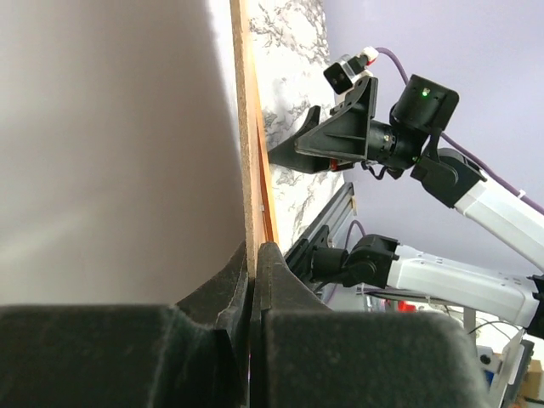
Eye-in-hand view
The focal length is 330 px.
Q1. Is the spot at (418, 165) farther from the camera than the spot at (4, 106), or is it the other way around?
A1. spot at (418, 165)

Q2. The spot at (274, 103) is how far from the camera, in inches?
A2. 19.4

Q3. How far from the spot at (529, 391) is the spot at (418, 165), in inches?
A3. 119.4

